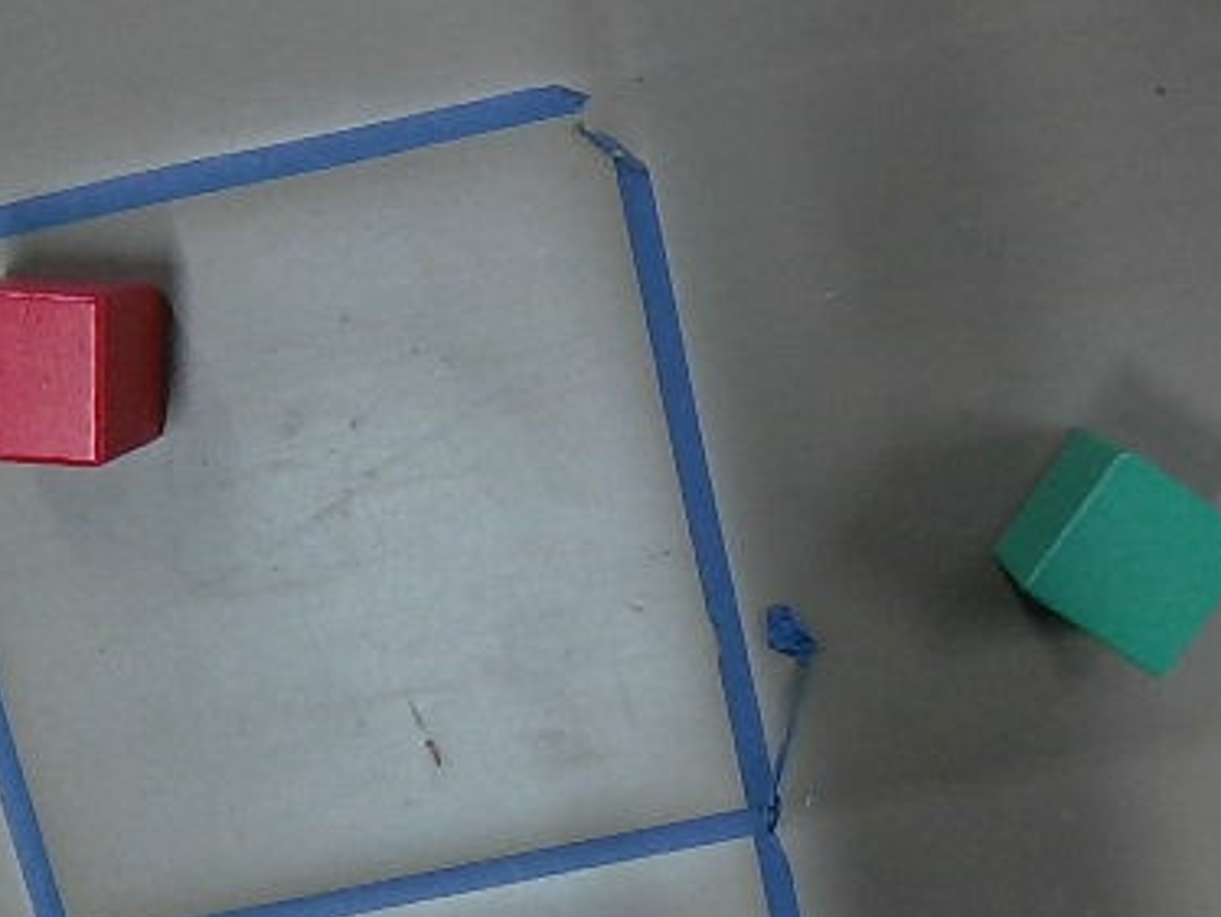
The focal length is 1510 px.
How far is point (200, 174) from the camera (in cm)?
46.1
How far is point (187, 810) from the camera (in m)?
0.496
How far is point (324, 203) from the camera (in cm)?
46.2
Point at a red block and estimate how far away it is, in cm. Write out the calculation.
Pixel: (50, 370)
Edges: (48, 282), (48, 461)
Size in pixels = 461 − 282 = 179 px
True size ≈ 5.0 cm
Distance from the camera = focal length × true size / size in pixels = 1510 × 5.0 / 179 = 42.2 cm
